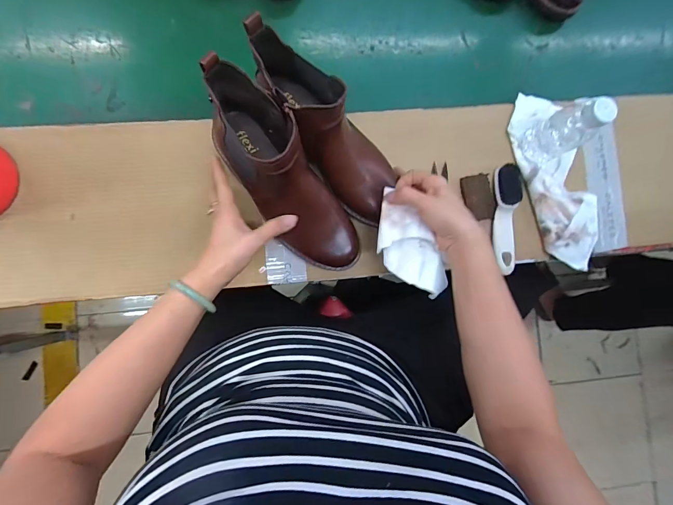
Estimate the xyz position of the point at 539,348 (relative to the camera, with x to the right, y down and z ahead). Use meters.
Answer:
(0.752, 0.355, 1.343)

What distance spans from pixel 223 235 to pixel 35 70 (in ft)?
1.396

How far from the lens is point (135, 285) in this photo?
1.666 feet

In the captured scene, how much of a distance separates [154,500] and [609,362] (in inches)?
61.57

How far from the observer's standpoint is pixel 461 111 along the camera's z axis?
55.5cm

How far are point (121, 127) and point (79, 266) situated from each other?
0.199 meters

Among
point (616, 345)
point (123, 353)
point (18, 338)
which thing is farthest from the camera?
point (616, 345)

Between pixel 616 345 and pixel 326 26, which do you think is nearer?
pixel 326 26

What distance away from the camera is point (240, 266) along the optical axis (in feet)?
1.333

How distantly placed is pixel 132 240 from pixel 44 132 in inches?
6.94

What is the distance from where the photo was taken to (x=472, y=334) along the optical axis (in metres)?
0.418

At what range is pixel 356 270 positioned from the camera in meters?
0.549

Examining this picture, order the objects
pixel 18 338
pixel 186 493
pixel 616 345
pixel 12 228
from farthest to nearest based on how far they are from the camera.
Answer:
1. pixel 616 345
2. pixel 18 338
3. pixel 12 228
4. pixel 186 493

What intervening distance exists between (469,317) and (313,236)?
0.224 metres

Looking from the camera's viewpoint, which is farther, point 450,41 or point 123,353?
point 450,41

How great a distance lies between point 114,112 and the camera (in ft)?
1.799

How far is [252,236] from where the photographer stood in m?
0.406

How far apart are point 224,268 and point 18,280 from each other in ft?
1.039

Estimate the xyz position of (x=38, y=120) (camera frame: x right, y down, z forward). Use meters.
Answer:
(-0.434, -0.192, 0.529)

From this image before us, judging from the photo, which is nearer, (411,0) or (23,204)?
(23,204)

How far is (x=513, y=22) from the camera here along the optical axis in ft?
2.010

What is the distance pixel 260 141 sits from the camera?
19.53 inches

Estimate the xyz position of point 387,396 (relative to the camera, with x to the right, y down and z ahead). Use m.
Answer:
(0.053, 0.149, 0.375)
